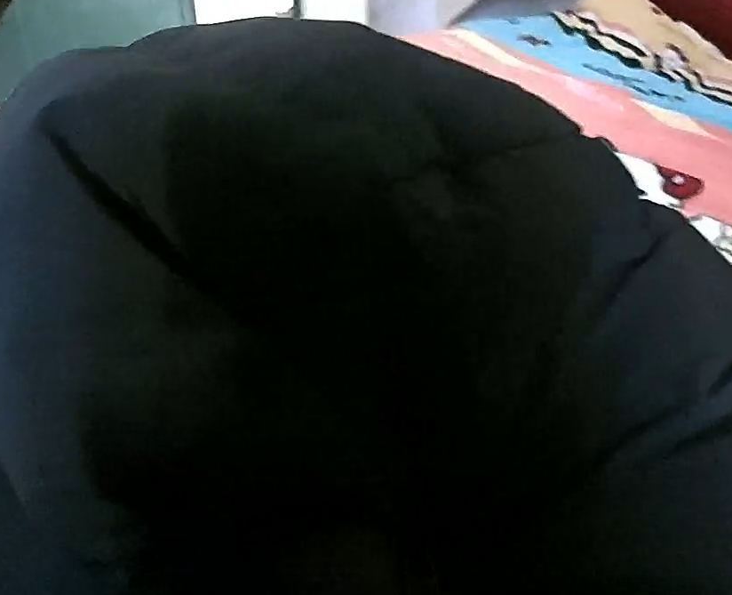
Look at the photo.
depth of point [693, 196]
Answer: 44.8 centimetres
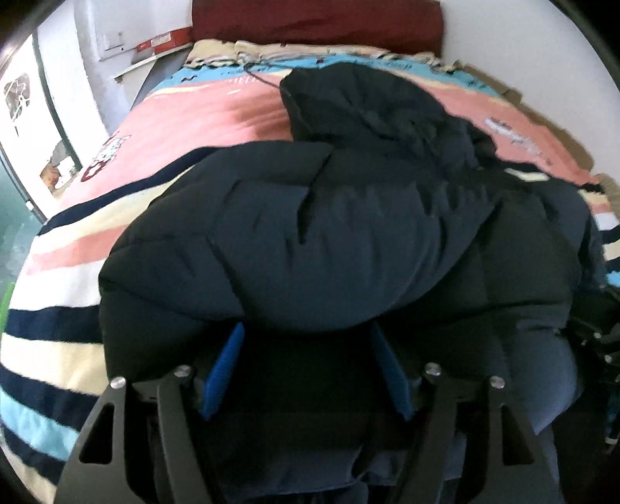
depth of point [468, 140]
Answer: 23.6 centimetres
